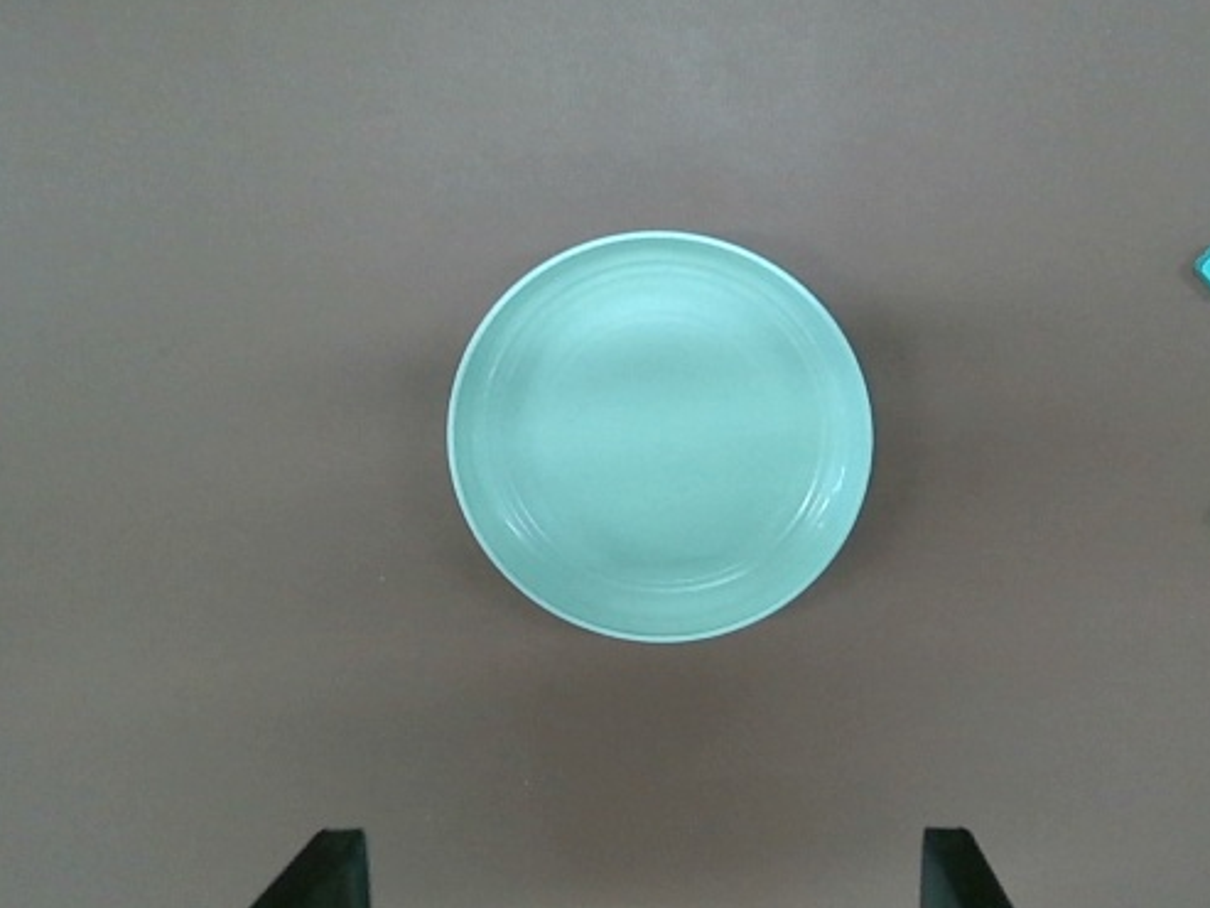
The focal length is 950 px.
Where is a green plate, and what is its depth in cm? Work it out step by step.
Location: (663, 425)
Edges: (471, 342), (848, 531)
Apparent span = √((848 - 471)² + (531 - 342)²) = 422 px
True span ≈ 19.6 cm
Distance from the camera = focal length × true span / apparent span = 950 × 19.6 / 422 = 44.1 cm
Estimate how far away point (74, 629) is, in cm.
48.7
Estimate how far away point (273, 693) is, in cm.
50.1
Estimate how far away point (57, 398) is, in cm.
45.1
